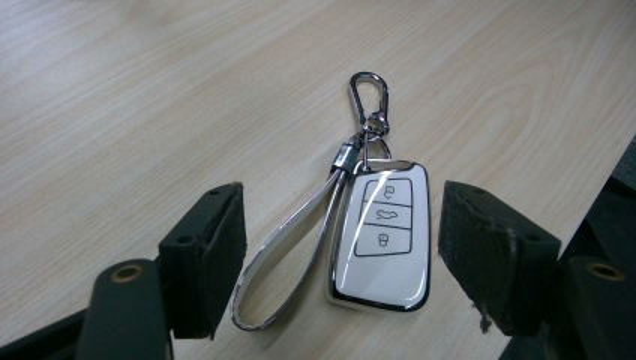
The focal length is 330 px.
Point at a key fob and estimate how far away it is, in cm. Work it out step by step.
Location: (380, 243)
Edges: (376, 306), (389, 161)
Span in pixels = √((389 - 376)² + (306 - 161)²) = 146 px
Physical span ≈ 6.3 cm
Depth = focal length · physical span / span in pixels = 330 · 6.3 / 146 = 14.2 cm
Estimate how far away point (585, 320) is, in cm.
5.3
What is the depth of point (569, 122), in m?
0.19
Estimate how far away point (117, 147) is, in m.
0.15
